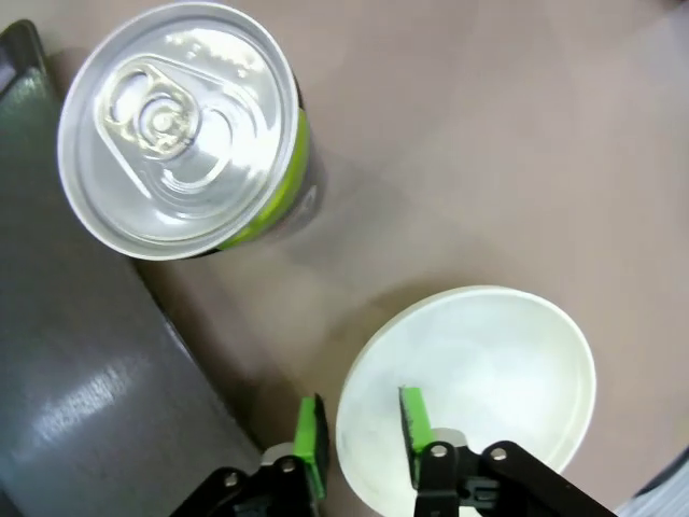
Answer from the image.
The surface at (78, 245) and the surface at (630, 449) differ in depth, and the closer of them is the surface at (78, 245).
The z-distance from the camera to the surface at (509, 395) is 15.8 centimeters.
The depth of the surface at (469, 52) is 15.8 centimeters.
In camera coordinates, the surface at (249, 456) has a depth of 17.1 centimeters.
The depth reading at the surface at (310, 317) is 16.6 centimeters.
